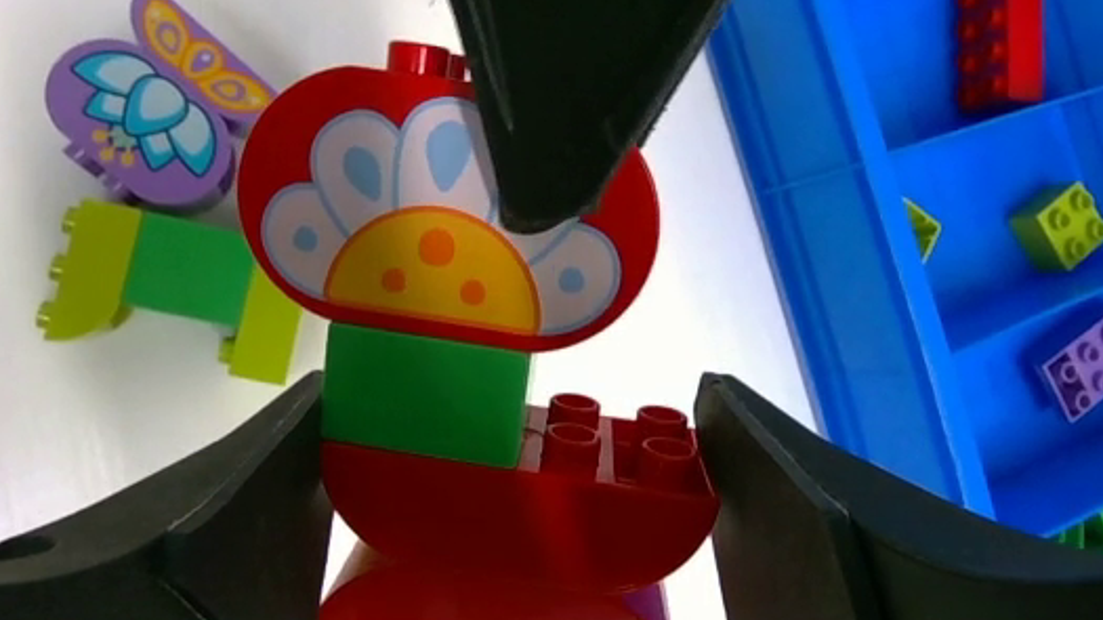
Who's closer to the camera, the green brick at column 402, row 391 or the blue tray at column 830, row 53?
the green brick

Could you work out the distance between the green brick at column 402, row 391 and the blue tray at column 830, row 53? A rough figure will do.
0.23 metres

